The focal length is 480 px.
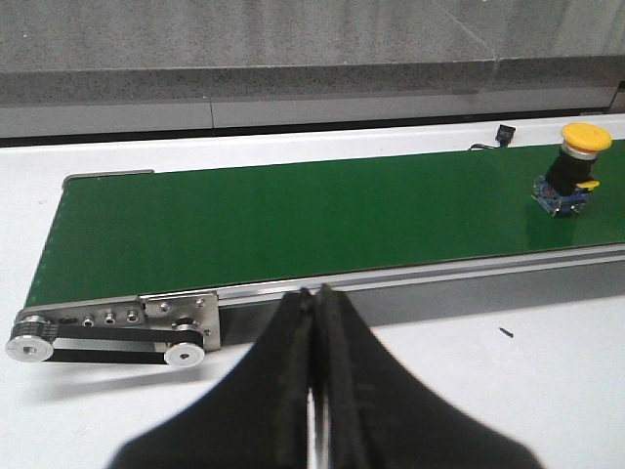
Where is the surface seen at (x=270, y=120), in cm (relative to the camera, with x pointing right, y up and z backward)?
(-5.7, 12.3, -63.8)

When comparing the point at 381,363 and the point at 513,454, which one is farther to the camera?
the point at 381,363

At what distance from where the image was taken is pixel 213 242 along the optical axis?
38.0cm

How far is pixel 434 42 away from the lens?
665 millimetres

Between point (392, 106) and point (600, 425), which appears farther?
point (392, 106)

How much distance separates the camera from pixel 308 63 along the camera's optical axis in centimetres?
58.7

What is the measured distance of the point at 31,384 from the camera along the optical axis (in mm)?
354

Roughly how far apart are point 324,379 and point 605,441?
34.8 cm

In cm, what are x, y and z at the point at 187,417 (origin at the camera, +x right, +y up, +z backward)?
(-1.7, -2.7, -6.3)

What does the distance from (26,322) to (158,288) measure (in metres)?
0.082

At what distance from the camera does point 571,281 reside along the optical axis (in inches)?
18.07

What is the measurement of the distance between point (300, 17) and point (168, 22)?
0.191 meters

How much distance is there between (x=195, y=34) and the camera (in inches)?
25.29

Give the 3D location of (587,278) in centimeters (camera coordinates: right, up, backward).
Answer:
(26.2, -6.3, -46.2)

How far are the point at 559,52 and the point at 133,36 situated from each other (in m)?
0.569

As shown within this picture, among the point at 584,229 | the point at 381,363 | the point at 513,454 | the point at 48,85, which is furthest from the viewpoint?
the point at 48,85

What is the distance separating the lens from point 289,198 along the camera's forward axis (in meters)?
0.427

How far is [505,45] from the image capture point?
0.669 meters

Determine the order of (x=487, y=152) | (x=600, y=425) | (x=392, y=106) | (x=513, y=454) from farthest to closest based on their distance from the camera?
(x=392, y=106)
(x=487, y=152)
(x=600, y=425)
(x=513, y=454)

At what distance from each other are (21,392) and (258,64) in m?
0.409

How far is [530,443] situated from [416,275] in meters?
0.139

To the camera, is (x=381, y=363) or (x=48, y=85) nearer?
(x=381, y=363)

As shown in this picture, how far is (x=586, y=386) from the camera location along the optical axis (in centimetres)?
37.4
